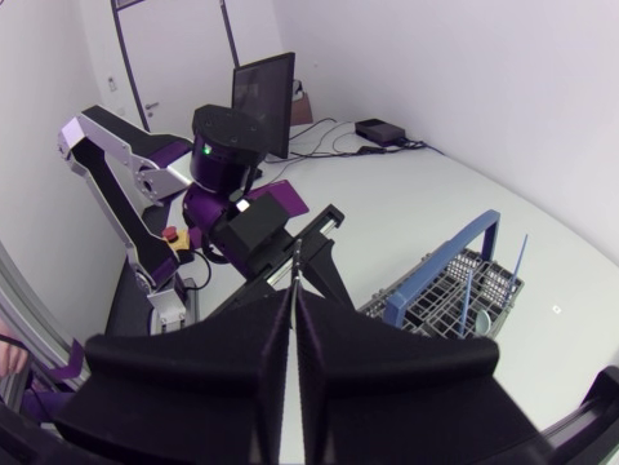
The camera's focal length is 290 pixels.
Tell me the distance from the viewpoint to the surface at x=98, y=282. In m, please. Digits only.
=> 1.550
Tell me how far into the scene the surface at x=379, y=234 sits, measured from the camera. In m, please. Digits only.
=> 0.671
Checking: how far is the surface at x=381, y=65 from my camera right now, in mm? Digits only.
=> 1124
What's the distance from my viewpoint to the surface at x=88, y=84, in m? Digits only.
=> 1.797
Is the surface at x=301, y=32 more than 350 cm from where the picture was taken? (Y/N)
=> N
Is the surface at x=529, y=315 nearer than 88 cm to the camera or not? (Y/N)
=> Y
